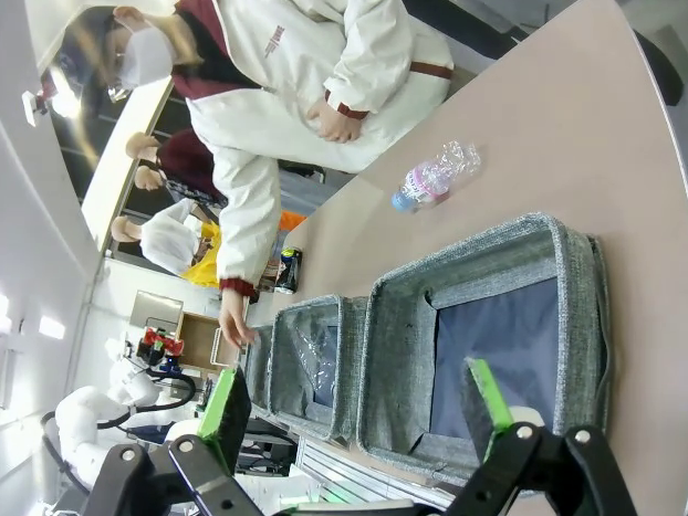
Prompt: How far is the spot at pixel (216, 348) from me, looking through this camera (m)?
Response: about 2.530 m

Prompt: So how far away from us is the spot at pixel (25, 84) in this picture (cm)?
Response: about 185.7 cm

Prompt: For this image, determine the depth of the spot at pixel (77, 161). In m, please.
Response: about 4.606 m

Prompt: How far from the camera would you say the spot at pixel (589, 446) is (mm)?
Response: about 81 mm

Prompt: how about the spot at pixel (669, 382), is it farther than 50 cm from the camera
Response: no

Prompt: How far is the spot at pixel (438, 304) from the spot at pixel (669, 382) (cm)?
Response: about 31.2 cm

